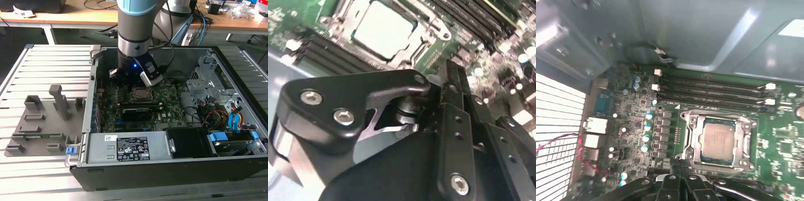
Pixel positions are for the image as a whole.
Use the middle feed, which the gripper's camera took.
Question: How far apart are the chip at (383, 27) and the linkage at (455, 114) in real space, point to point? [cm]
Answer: About 13.1 cm.

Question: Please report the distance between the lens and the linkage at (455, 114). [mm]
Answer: About 93 mm.

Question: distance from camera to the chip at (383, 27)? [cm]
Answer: About 19.6 cm.

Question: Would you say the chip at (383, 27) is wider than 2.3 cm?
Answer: Yes.

